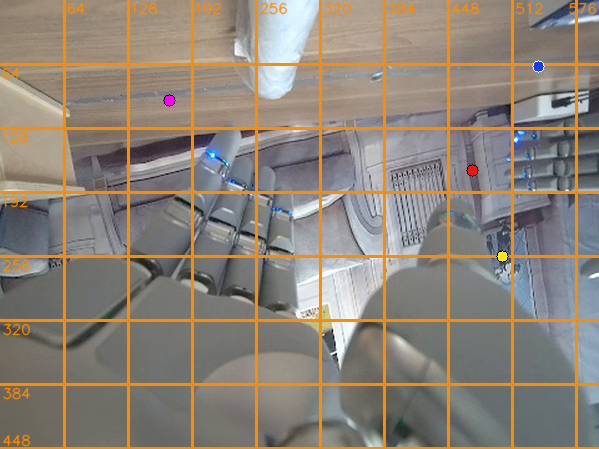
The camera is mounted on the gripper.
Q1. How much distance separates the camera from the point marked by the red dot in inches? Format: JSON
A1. {"result_in": 30.5}

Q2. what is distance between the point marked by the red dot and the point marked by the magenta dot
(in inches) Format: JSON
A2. {"result_in": 29.7}

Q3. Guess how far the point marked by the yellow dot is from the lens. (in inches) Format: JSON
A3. {"result_in": 31.7}

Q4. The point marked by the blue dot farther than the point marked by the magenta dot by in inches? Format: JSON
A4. {"result_in": 3.0}

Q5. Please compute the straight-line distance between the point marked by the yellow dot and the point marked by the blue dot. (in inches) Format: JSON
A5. {"result_in": 19.3}

